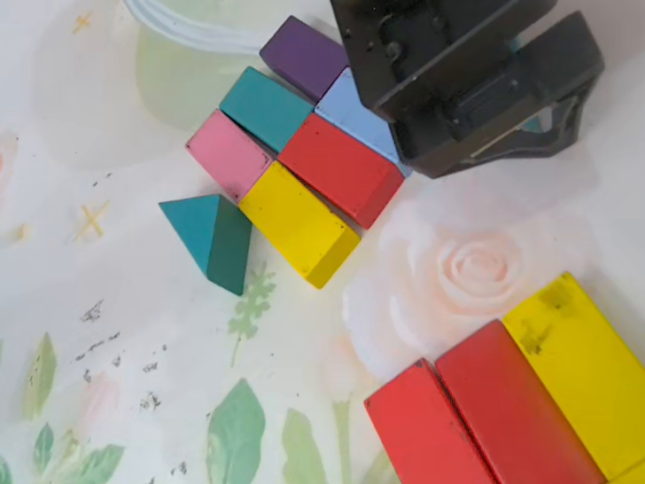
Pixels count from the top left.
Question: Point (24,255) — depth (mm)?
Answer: around 388 millimeters

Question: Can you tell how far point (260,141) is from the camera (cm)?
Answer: around 31.5 centimeters

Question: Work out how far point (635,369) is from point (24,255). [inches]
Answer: around 13.8 inches

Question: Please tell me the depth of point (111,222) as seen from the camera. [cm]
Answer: around 36.1 centimeters

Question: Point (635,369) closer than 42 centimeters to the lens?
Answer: yes

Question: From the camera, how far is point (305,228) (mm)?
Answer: around 276 millimeters

